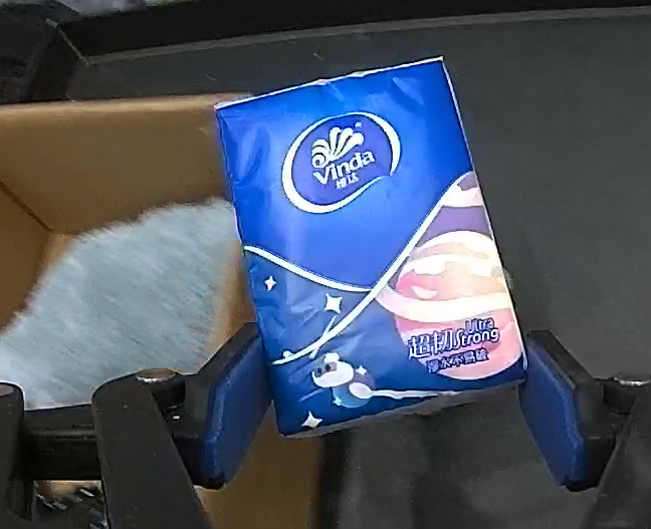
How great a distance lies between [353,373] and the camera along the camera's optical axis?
0.430ft

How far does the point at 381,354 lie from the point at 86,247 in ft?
0.565

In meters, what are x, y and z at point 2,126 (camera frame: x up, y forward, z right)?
(0.051, 0.275, -0.129)

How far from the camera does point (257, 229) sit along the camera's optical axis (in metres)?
0.138

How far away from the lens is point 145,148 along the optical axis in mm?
271

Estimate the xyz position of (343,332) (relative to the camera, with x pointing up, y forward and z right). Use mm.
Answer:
(-12, 133, 3)

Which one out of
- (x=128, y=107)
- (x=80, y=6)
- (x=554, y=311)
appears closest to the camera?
(x=128, y=107)

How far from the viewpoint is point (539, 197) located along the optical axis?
11.88 inches

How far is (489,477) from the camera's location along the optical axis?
10.37 inches

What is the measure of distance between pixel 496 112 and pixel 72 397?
21.4cm

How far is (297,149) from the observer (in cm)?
14.0

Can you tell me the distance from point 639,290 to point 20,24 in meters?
0.944

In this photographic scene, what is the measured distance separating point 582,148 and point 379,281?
0.672 ft

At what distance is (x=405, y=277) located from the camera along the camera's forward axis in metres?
0.133

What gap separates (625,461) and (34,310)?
234 mm

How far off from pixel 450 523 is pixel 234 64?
251 millimetres

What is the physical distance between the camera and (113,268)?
25.9 centimetres

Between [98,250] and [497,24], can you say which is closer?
[98,250]

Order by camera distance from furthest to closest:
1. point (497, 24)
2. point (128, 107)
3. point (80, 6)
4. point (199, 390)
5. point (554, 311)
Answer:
point (80, 6), point (497, 24), point (554, 311), point (128, 107), point (199, 390)

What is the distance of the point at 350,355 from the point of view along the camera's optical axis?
0.132 m

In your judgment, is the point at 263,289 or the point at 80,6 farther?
the point at 80,6

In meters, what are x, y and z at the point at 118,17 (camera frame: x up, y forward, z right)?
(0.133, 0.387, -0.117)

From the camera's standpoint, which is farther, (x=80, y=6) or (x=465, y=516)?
(x=80, y=6)
